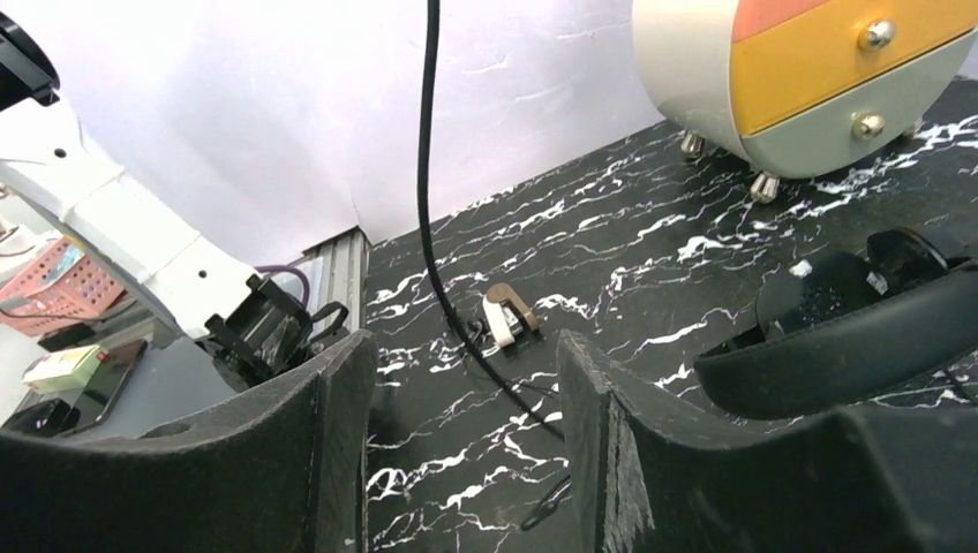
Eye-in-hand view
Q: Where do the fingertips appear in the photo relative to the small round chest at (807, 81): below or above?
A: Below
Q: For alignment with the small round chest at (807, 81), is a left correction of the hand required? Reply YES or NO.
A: NO
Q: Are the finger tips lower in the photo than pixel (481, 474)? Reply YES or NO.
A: NO
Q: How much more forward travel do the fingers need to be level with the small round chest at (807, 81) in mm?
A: Roughly 299mm
